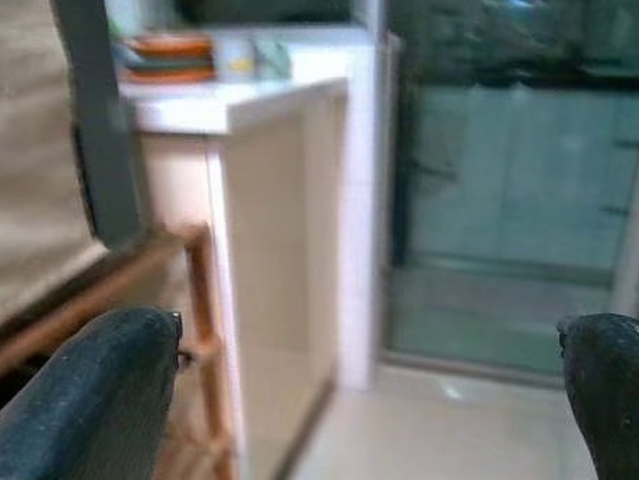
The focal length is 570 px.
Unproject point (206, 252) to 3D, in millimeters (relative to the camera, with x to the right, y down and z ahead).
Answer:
(-157, 18, 793)

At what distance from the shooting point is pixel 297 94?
0.90m

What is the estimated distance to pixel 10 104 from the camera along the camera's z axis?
1.598 feet

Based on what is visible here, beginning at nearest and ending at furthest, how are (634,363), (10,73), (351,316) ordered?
(634,363) < (10,73) < (351,316)

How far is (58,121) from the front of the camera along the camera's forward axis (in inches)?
21.13

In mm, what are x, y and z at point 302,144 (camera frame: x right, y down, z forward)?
(-28, -158, 968)

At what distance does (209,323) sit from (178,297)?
5.9cm

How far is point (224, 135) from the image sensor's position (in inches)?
29.44

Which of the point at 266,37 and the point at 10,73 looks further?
the point at 266,37

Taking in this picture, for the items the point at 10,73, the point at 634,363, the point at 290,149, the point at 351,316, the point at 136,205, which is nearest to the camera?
the point at 634,363

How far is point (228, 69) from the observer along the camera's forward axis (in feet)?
3.37

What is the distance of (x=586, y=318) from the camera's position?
9.3cm

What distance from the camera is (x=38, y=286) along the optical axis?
0.52 m

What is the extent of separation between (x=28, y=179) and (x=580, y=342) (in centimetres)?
52.1

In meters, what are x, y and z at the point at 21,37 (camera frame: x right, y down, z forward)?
(-0.250, -0.170, 0.493)

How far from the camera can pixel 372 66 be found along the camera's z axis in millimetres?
1119

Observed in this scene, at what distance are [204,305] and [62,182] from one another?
324mm

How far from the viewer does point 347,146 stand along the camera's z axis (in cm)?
117.9

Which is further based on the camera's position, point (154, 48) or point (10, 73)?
point (154, 48)

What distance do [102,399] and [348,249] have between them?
1.18 metres

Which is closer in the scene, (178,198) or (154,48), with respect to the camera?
(178,198)

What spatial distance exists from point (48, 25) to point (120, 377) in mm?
536

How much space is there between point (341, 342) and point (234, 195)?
631 mm
